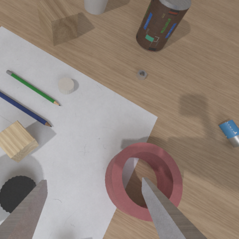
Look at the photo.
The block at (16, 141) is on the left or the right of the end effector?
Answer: left
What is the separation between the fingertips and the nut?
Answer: about 30.0 cm
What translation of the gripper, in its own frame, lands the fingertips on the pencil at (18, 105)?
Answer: left by 13.1 cm, up by 4.3 cm and forward by 17.4 cm
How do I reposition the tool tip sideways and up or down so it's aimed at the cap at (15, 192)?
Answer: left by 10.9 cm and down by 6.8 cm
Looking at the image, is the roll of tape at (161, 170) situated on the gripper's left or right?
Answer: right
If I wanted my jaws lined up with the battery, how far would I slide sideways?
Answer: right by 26.8 cm
